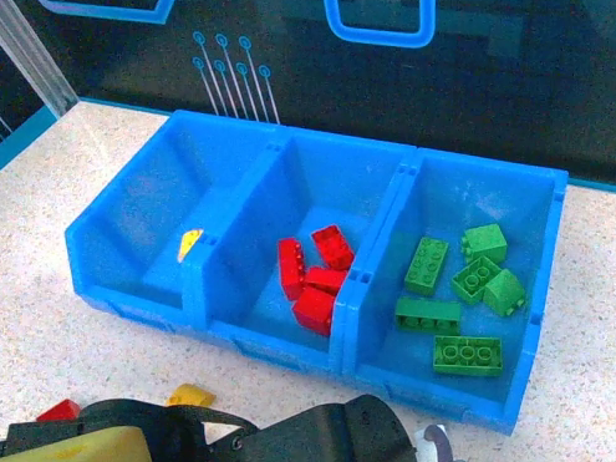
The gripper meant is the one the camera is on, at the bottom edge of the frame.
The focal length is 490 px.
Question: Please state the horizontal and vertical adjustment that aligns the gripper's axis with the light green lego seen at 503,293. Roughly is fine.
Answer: To center the light green lego seen at 503,293 on the tool axis, the gripper moves 12 cm right and 16 cm down.

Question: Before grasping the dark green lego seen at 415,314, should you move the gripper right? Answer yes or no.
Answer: yes

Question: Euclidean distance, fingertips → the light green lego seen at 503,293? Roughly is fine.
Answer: The gap from the gripper tips to the light green lego seen at 503,293 is around 41 cm.

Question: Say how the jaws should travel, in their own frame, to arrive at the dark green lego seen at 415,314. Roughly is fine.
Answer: Measured from the fingertips in the gripper's frame, the dark green lego seen at 415,314 lies 3 cm right, 18 cm down and 34 cm forward.

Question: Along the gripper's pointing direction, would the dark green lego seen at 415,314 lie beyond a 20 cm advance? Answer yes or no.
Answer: yes

